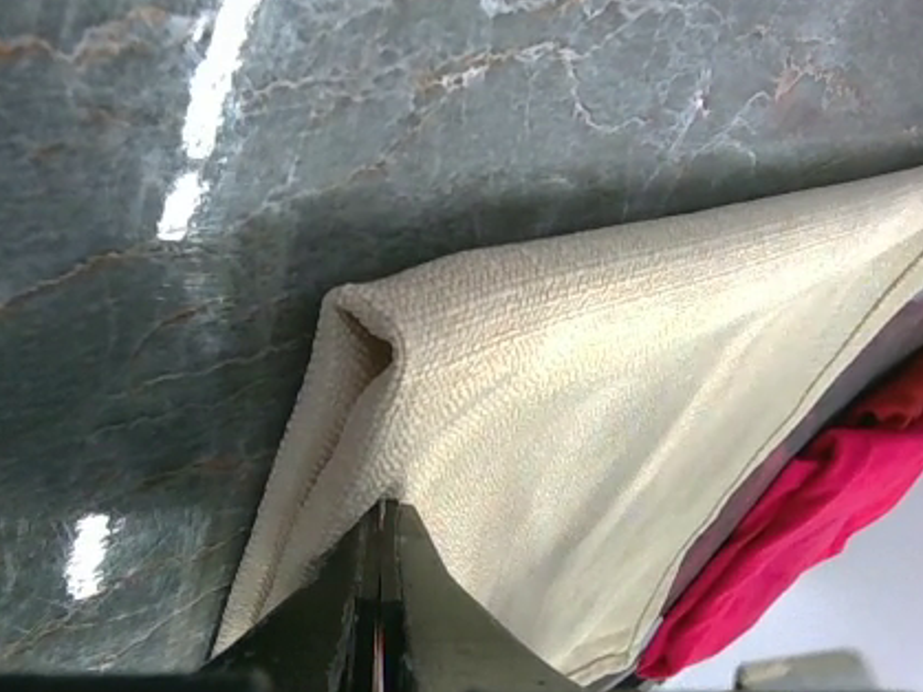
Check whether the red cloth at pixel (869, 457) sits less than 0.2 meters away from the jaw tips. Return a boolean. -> false
